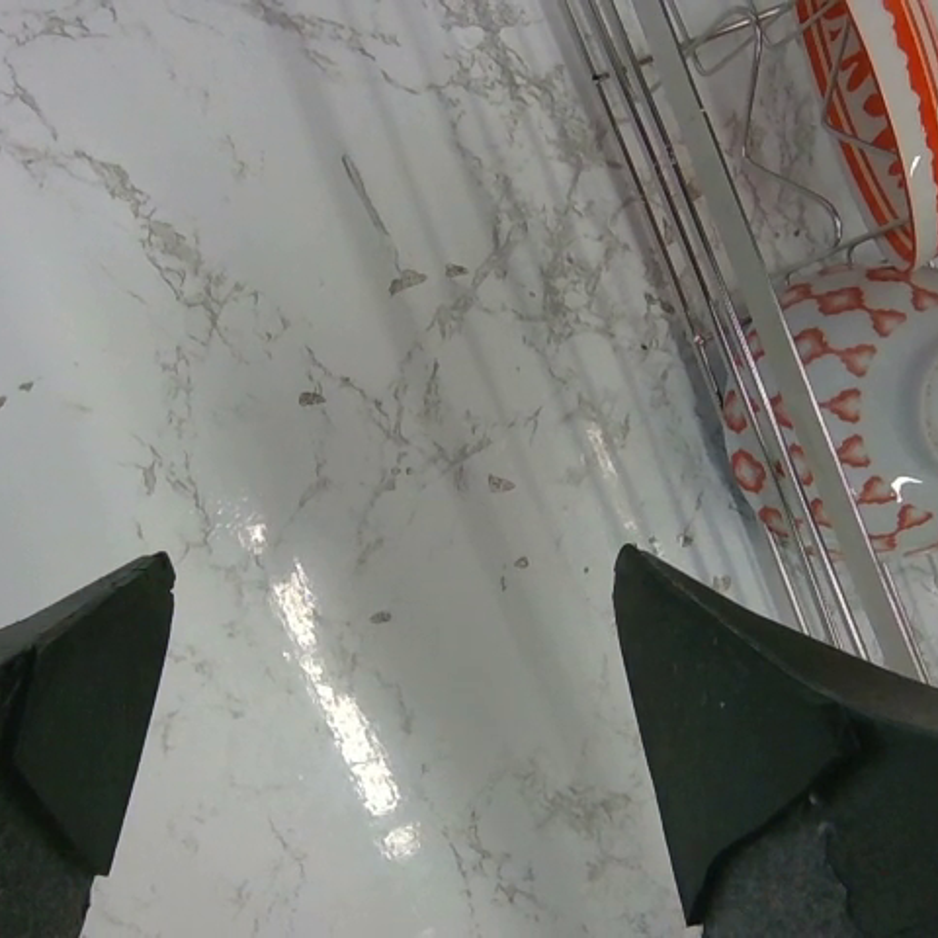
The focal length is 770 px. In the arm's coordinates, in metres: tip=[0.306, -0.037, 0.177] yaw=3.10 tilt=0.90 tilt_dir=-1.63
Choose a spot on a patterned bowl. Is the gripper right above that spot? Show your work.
Patterned bowl: pixel (907, 352)
Where the gripper would land: (387, 526)
Gap right in the image: about 0.169 m
Gap up in the image: about 0.059 m
Image right, in the arm's axes = (cos(yaw), sin(yaw)) = (cos(3.10), sin(3.10)) = (-0.999, 0.042)
Image up, in the arm's axes = (-sin(yaw), cos(yaw)) = (-0.042, -0.999)
Move = gap right * image right + gap up * image up = 0.169 * (-0.999, 0.042) + 0.059 * (-0.042, -0.999) = (-0.171, -0.052) m
New position = tip + move = (0.306, -0.037) + (-0.171, -0.052) = (0.135, -0.089) m
Length of the move = sqrt((-0.171)^2 + (-0.052)^2) = 0.179 m
Lined up (within 0.02 m)? 0.179 >= 0.02, so no
